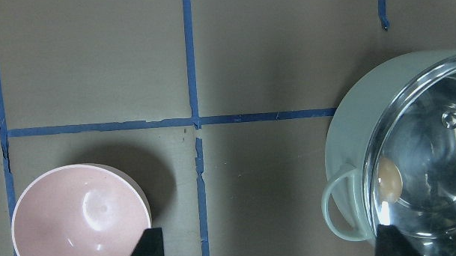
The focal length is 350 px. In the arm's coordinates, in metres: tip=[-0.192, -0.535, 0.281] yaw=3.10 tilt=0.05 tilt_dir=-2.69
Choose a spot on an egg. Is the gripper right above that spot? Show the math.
Egg: at (390, 180)
Spot straight below the gripper: (240, 137)
Gap right in the image ≈ 0.168 m
Gap up in the image ≈ -0.044 m
Image right, in the arm's axes = (cos(yaw), sin(yaw)) = (cos(3.10), sin(3.10)) = (-0.999, 0.042)
Image up, in the arm's axes = (-sin(yaw), cos(yaw)) = (-0.042, -0.999)
Move = gap right × image right + gap up × image up = 0.168 × (-0.999, 0.042) + (-0.044) × (-0.042, -0.999) = (-0.166, 0.051) m
New position = tip + move = (-0.192, -0.535) + (-0.166, 0.051) = (-0.358, -0.484) m
Distance to move = √((-0.166)² + 0.051²) = 0.174 m
Lined up (within 0.02 m)? 0.174 ≥ 0.02, so no
